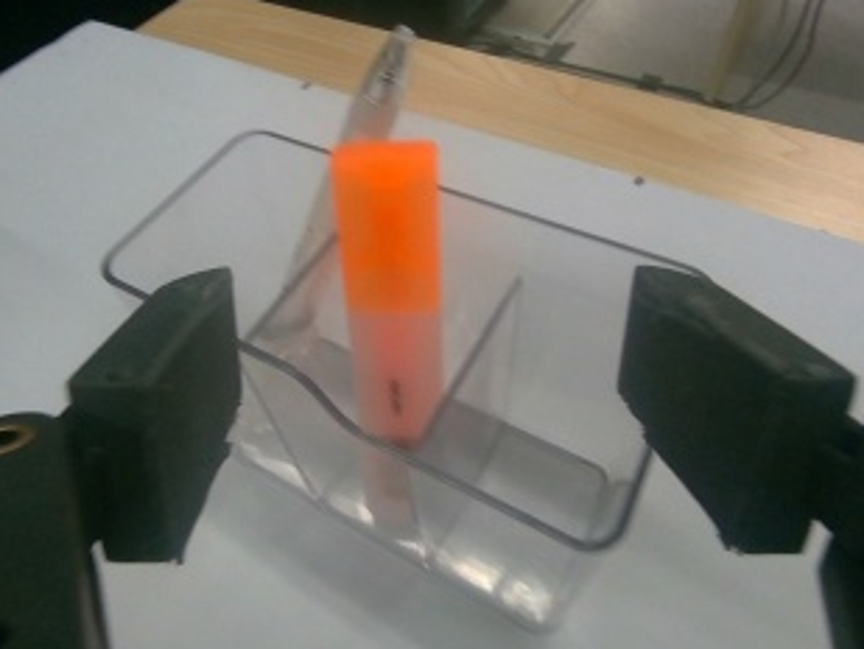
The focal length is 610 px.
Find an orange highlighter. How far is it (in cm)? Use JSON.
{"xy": [381, 169], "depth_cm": 13.5}
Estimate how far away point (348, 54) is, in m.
0.421
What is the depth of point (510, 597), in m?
0.184
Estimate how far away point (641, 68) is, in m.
1.545
